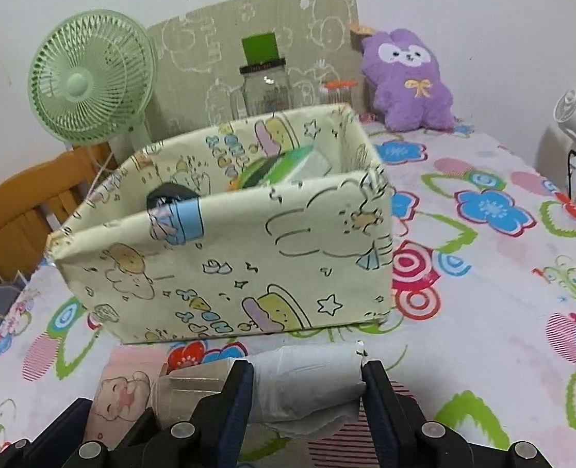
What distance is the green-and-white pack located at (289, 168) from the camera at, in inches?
8.1 inches.
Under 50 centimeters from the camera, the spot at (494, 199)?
Yes.
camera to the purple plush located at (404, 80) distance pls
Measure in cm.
45.0 centimeters.
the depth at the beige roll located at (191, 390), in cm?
11.6 centimeters.
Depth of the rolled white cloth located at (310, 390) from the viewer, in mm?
104 millimeters.
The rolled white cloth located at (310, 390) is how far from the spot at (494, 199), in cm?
27.9 centimeters.
